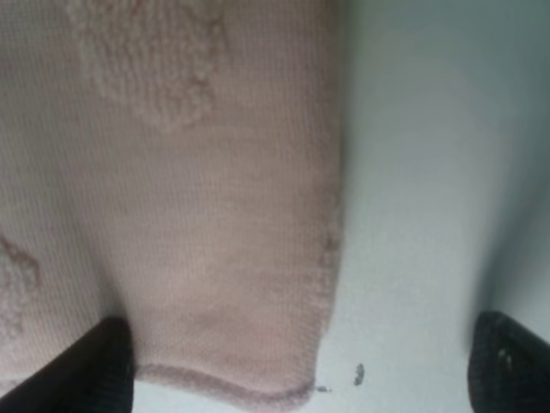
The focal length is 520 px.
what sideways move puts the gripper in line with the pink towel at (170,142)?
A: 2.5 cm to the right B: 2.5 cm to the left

B

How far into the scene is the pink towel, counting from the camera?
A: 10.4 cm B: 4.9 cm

A

